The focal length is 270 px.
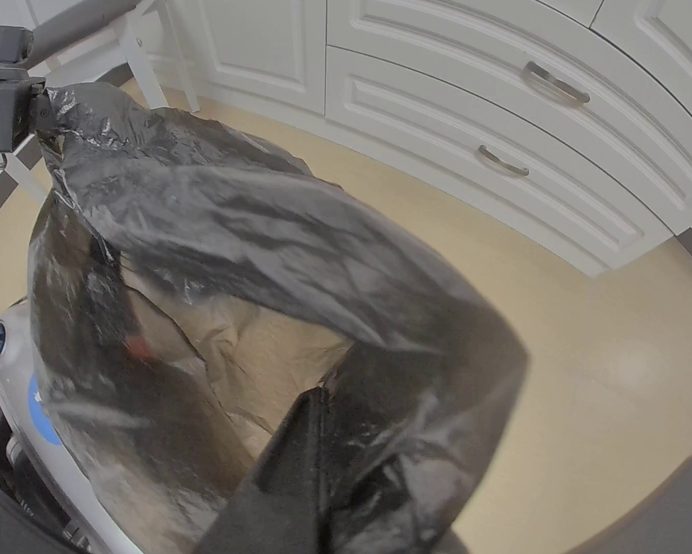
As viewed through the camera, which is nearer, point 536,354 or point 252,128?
point 536,354

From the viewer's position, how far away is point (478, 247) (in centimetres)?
56.9

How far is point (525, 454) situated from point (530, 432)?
4.3 centimetres

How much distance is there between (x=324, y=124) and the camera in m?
0.60

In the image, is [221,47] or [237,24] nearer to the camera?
[237,24]

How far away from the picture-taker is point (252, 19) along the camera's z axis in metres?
0.39

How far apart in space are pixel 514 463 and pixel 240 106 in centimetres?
110.7

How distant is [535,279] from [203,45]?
102.0 centimetres

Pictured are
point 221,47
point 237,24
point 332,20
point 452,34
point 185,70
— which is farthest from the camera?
point 185,70

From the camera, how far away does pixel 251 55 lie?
0.48 metres

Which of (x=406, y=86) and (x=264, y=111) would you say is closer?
(x=406, y=86)

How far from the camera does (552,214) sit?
485 millimetres

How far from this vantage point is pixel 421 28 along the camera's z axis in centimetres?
31.0

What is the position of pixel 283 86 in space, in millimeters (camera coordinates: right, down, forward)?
(-144, -456, 534)

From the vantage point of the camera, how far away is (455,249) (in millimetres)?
561

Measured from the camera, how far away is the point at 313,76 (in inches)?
18.89

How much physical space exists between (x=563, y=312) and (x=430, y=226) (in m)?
0.38

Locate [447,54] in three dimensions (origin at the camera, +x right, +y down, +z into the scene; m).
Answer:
(0.174, -0.352, 0.331)

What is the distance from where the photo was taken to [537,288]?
1.796 ft

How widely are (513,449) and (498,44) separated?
2.268 ft

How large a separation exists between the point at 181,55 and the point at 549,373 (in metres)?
1.22

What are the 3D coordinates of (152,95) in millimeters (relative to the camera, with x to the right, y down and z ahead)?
(-313, -291, 304)

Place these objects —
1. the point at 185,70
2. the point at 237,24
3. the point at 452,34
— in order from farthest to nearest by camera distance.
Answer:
the point at 185,70 > the point at 237,24 > the point at 452,34
